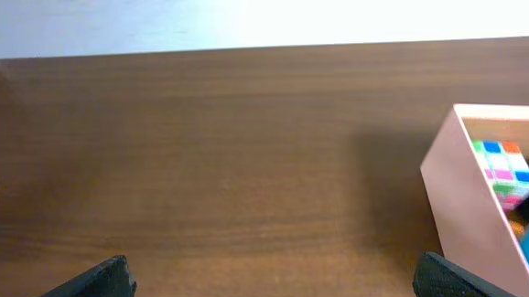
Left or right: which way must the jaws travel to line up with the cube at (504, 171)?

Hmm, right.

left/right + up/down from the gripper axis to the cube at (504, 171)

Move 9.1 in right and 2.5 in down.

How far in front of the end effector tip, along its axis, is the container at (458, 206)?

Approximately 6.6 in.

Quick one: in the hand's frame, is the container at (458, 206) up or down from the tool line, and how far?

Go 3.4 in down.

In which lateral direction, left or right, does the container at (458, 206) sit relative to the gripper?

That's right.

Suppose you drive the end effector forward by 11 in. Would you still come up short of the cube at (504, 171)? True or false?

False.

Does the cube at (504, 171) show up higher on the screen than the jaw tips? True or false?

True.

